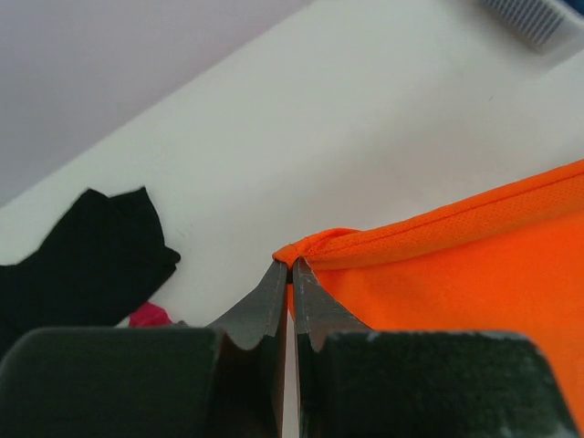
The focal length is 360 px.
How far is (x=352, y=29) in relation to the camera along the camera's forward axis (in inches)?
25.34

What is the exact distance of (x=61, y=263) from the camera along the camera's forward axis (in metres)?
0.53

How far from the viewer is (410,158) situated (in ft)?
1.90

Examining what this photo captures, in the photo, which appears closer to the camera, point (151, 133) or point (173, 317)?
point (173, 317)

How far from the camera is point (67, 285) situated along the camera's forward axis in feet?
1.70

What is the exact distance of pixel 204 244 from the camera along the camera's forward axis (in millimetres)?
555

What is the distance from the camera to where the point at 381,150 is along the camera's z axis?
1.916 feet

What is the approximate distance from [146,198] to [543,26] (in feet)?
2.29

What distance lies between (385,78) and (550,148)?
29.5 centimetres

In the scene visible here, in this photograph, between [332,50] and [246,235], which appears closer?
[246,235]

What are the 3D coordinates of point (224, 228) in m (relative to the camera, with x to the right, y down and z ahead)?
(-0.110, 0.006, 0.560)

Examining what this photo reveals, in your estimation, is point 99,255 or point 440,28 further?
point 440,28

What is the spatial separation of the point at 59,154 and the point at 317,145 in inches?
16.44

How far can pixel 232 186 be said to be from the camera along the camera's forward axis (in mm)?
576

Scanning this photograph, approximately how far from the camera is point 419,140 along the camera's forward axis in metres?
0.59

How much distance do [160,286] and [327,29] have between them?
1.729 feet

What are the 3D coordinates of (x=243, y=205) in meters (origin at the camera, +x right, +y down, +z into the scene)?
(-0.081, -0.030, 0.568)

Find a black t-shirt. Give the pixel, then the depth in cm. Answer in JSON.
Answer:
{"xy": [82, 264], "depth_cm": 52.7}
